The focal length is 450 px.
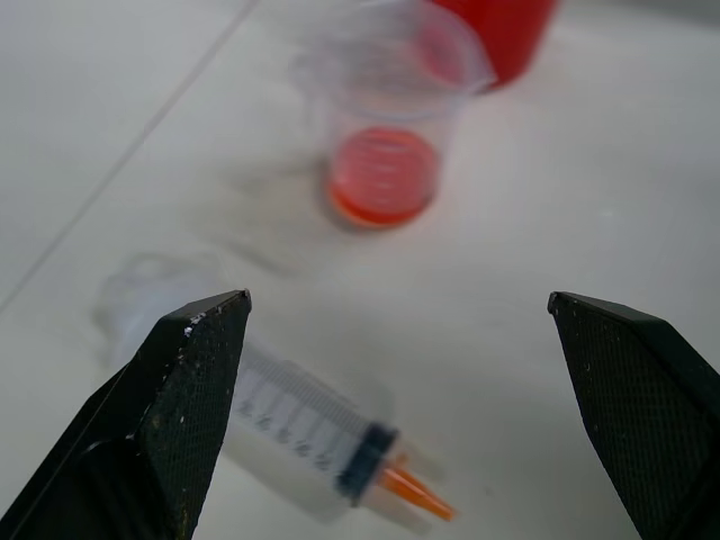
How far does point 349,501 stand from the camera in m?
0.192

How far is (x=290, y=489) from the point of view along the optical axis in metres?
0.194

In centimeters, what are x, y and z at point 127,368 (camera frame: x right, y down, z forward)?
(-3.4, 1.5, 6.5)

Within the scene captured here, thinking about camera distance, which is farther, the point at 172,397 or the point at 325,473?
the point at 325,473

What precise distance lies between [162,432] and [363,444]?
133mm

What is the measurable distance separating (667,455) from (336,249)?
0.635 feet

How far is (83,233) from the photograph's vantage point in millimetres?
253

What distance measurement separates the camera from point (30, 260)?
0.247 meters

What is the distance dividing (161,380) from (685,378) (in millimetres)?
74

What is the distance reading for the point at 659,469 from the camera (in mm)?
65

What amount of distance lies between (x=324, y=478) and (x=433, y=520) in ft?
0.164

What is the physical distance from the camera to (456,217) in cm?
25.1

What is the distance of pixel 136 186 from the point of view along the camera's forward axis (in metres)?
0.266

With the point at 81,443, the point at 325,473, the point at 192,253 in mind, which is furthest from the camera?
the point at 192,253

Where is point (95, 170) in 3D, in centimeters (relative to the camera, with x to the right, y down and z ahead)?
(-16.4, -6.1, 27.2)

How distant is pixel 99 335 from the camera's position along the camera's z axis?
0.225m

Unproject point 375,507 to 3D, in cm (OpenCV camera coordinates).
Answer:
(0.6, 10.3, 19.0)

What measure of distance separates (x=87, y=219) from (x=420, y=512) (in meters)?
0.237

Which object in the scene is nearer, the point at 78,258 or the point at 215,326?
the point at 215,326

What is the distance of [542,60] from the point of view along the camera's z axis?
0.297 m

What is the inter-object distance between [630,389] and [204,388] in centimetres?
7.1

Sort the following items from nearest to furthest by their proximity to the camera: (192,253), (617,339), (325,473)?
(617,339) → (325,473) → (192,253)

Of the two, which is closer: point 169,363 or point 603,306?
point 169,363
